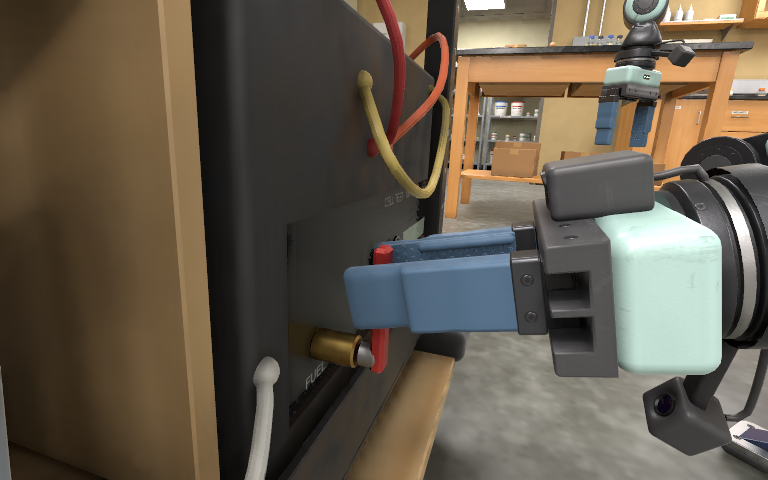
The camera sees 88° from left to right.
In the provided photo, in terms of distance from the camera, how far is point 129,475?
158mm

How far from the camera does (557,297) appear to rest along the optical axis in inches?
5.64

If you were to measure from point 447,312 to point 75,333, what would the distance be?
144mm

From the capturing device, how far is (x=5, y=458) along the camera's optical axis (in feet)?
0.269

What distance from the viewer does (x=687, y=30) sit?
12.794 feet

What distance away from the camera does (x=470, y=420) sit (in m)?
0.575

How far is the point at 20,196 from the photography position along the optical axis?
144mm

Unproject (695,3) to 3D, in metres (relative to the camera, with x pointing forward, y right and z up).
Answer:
(3.843, 3.012, 2.287)

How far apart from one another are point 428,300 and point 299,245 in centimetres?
7.2

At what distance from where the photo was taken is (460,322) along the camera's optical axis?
0.164 m

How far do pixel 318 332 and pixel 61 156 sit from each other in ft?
0.459

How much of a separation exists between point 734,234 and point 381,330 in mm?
148

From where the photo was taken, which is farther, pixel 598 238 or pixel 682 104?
pixel 682 104

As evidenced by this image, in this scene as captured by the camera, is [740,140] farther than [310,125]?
Yes

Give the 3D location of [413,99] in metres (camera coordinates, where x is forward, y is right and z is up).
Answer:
(0.372, 0.028, 0.132)

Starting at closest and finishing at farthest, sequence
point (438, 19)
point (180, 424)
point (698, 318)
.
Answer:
point (698, 318) < point (180, 424) < point (438, 19)

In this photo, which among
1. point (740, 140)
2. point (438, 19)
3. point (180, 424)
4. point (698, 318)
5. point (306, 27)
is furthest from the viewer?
point (740, 140)

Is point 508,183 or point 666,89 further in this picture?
point 508,183

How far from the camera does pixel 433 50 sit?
0.452m

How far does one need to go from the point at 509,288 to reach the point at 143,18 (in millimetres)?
147

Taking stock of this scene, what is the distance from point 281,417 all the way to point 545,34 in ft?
24.918

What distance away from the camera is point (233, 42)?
14.1 cm

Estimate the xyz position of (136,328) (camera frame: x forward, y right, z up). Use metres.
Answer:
(0.139, -0.087, -0.031)
